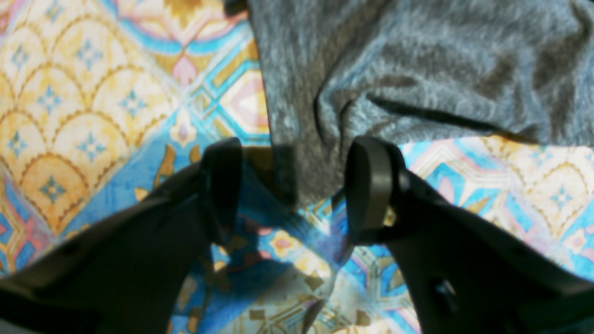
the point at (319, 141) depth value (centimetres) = 11.5
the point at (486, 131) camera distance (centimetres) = 11.2
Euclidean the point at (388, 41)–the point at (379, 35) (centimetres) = 0.5
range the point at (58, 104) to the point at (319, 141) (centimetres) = 12.0
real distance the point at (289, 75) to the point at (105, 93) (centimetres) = 8.3
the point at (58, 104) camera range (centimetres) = 11.3
